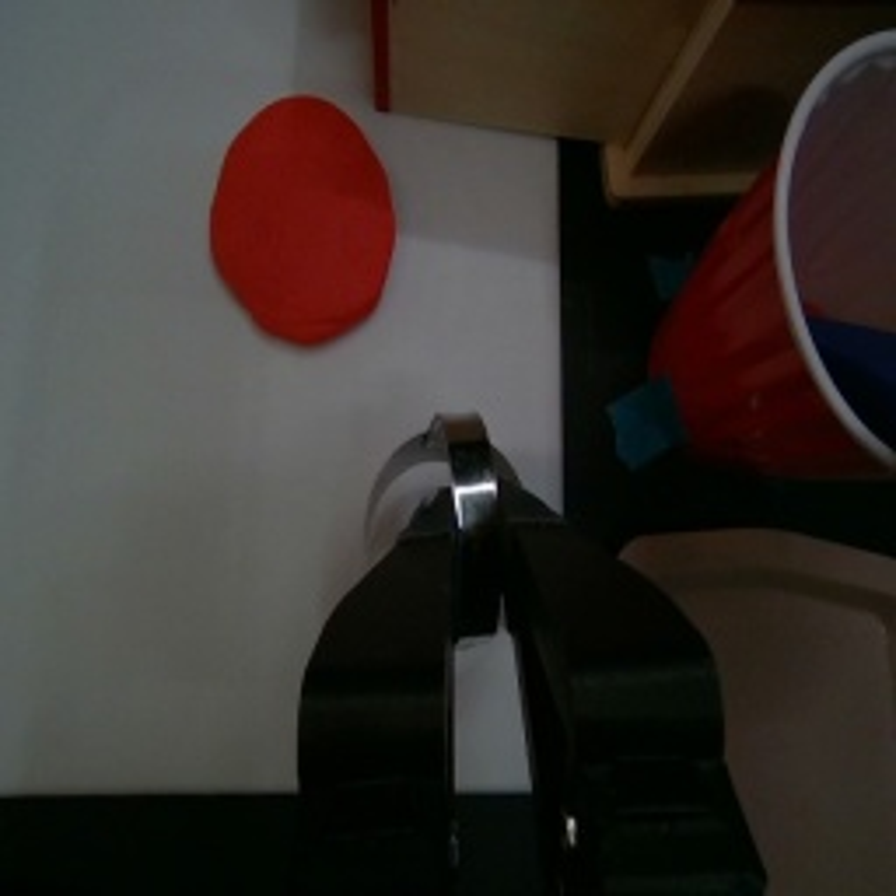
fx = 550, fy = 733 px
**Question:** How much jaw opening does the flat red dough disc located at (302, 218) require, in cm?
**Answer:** 7.6

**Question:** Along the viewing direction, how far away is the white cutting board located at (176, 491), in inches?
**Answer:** 8.6

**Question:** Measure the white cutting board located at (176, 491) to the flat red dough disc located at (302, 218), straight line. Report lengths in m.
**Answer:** 0.098

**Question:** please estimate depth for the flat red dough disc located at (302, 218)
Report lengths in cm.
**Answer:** 22.8

